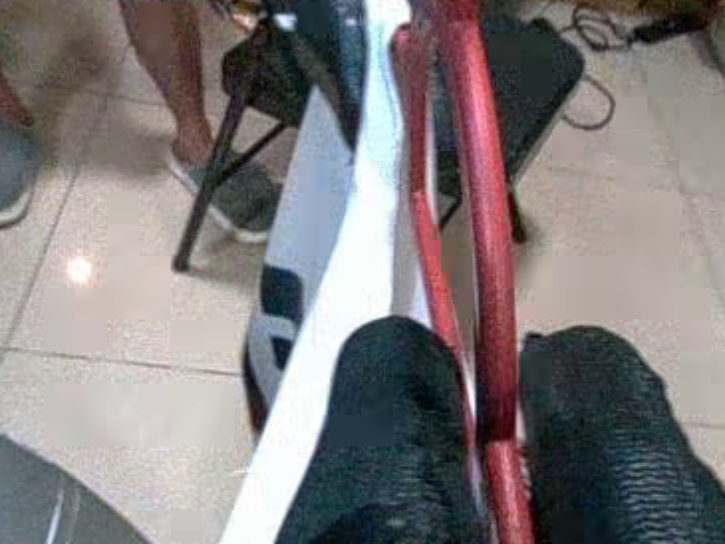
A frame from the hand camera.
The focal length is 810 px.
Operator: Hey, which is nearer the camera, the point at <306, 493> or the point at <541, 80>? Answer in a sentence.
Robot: Of the point at <306, 493> and the point at <541, 80>, the shallower in depth is the point at <306, 493>.
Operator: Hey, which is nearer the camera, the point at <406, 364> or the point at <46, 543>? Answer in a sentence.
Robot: Of the point at <406, 364> and the point at <46, 543>, the shallower in depth is the point at <406, 364>.
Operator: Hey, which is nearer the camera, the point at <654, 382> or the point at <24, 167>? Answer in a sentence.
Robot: Of the point at <654, 382> and the point at <24, 167>, the shallower in depth is the point at <654, 382>.
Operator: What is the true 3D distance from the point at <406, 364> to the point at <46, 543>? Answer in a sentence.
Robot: A string stretched from the point at <406, 364> to the point at <46, 543> would measure 389 mm.
